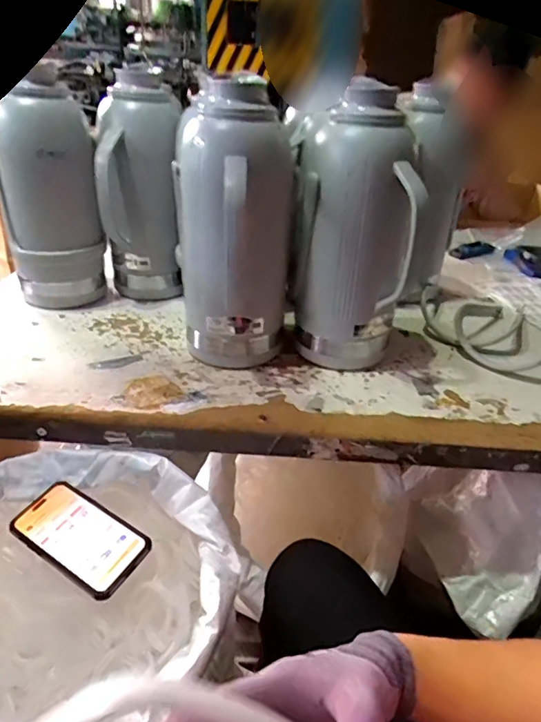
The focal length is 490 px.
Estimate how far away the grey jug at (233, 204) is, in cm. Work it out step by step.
Edge pixels: (234, 73), (234, 369)
Real span parallel to the image plane ≈ 42.1 cm
Span in pixels = 369 - 73 = 296 px
Distance from the camera = focal length · real span / span in pixels = 490 · 42.1 / 296 = 69.7 cm
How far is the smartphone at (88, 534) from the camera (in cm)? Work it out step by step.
Edge pixels: (34, 500), (130, 574)
Real span parallel to the image plane ≈ 14.4 cm
Span in pixels = √((130 - 34)² + (574 - 500)²) = 121 px
Distance from the camera = focal length · real span / span in pixels = 490 · 14.4 / 121 = 58.3 cm
